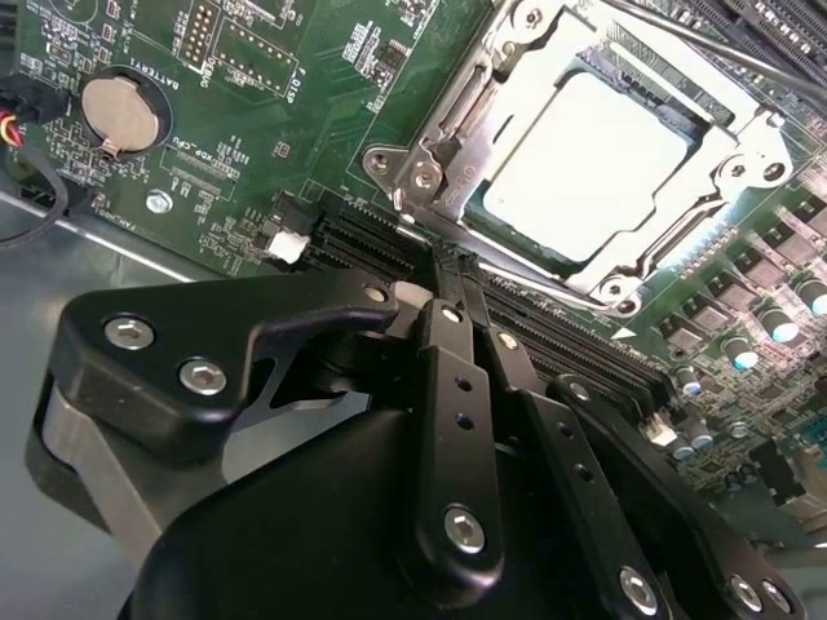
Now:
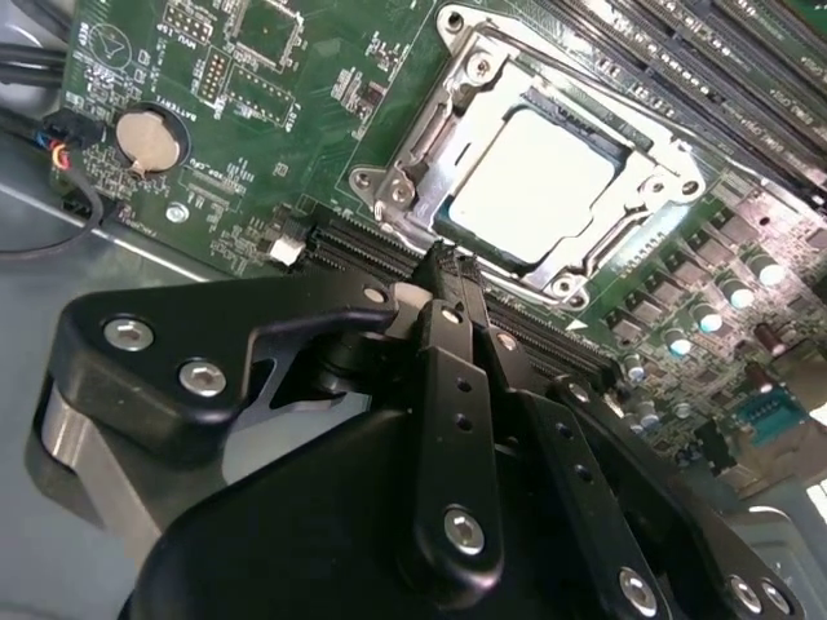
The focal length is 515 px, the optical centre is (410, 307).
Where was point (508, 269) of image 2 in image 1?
[549, 269]
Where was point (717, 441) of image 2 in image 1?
[779, 464]
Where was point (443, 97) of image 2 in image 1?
[482, 57]
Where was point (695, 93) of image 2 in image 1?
[795, 51]
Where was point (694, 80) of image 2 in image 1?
[793, 36]
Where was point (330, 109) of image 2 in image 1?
[341, 74]
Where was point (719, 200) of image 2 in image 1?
[806, 187]
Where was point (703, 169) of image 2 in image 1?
[792, 149]
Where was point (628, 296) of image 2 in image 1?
[687, 301]
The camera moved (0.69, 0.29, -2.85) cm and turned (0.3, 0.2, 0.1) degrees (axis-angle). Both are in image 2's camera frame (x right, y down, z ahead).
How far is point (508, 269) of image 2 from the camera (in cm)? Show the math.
Same point in image 1: (549, 269)
Lens distortion: small
With the camera's turn undone = (549, 269) rotated by (-0.3, -0.2, -0.1) degrees = (547, 272)
Shift in x = 547 − 508 = 39 px
Pixels from centre = 547 − 410 = 137 px
Depth = (focal length × move right − pixels from centre × move ahead) ÷ shift = (515 × 0.69 − 137 × (-2.85)) ÷ 39 = (355.35 − (-390.45)) ÷ 39 = 745.8 ÷ 39 = 19.1 cm
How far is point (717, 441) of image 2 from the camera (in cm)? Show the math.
Same point in image 1: (779, 464)
Lens distortion: small
With the camera's turn undone = (779, 464) rotated by (-0.3, -0.2, -0.1) degrees = (777, 466)
Shift in x = 777 − 717 = 60 px
Pixels from centre = 777 − 410 = 367 px
Depth = (focal length × move right − pixels from centre × move ahead) ÷ shift = (515 × 0.69 − 367 × (-2.85)) ÷ 60 = (355.35 − (-1045.95)) ÷ 60 = 1401.3 ÷ 60 = 23.4 cm
